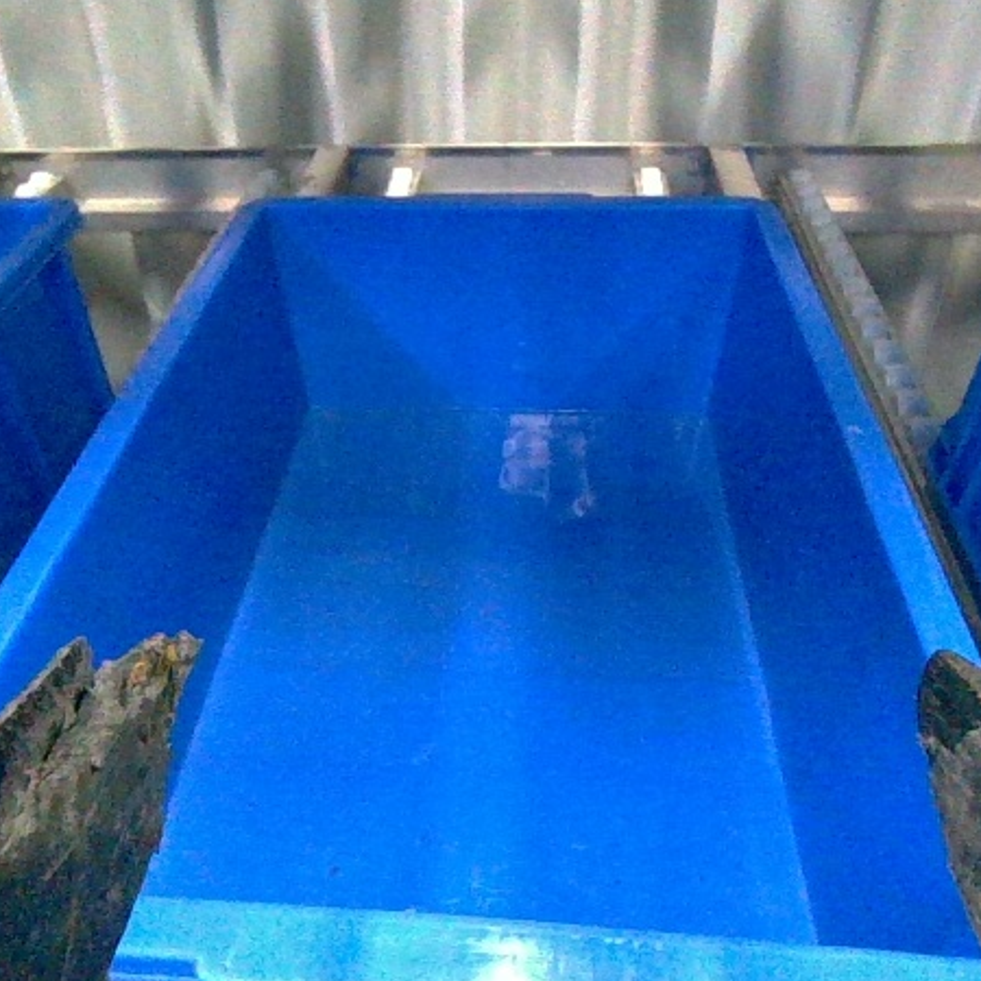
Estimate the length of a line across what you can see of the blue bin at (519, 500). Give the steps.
Physical size ~ 35.3 cm
Edges: (1, 591), (950, 594)
Size in the image = sqrt((950 - 1)**2 + (594 - 591)**2) = 949 px
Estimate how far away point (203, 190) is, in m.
1.104
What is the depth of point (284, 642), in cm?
51.6
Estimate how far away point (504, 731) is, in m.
0.466
